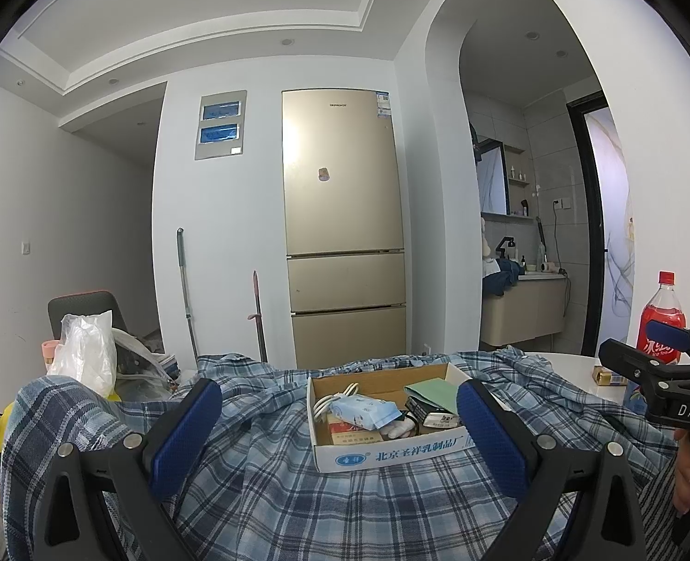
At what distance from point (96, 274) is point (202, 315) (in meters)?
1.788

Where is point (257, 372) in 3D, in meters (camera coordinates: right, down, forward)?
(-0.170, 0.176, 0.512)

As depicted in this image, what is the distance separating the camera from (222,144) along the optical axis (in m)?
1.556

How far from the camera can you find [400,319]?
1289 mm

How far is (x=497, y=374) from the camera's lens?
442mm

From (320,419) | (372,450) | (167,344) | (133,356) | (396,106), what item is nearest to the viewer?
(372,450)

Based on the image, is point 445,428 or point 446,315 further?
point 446,315

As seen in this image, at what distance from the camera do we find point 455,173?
1.360 meters

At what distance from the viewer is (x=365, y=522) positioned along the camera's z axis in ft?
0.593

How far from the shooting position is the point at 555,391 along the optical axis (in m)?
0.310

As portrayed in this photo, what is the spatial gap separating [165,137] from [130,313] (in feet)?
7.504

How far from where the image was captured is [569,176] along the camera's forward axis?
1552mm

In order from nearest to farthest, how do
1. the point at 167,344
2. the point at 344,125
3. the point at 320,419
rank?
the point at 320,419, the point at 344,125, the point at 167,344

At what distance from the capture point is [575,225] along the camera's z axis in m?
1.572

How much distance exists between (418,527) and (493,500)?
81 millimetres

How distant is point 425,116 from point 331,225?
0.909 m

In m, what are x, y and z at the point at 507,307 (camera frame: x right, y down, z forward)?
(0.938, 0.140, 1.441)

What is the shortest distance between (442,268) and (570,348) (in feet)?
4.511

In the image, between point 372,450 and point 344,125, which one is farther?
point 344,125

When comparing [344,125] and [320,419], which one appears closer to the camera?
[320,419]

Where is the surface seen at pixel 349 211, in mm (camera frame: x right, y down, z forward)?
(20, -299, 1216)

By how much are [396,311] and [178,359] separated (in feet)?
4.738

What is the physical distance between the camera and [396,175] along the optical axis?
1233mm
